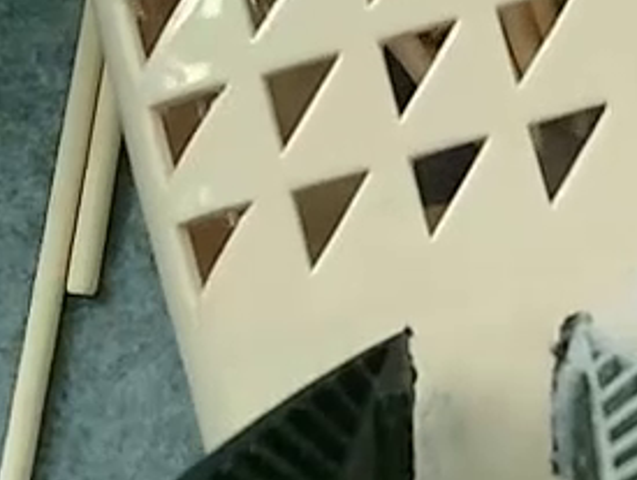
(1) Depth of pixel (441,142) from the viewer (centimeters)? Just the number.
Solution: 16.2
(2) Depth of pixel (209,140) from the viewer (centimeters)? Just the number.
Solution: 17.0
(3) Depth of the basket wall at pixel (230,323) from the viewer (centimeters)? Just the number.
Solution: 16.7
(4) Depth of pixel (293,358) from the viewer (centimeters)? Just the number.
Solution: 16.5
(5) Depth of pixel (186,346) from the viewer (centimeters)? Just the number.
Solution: 17.0
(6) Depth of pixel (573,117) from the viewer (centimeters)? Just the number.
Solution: 15.7
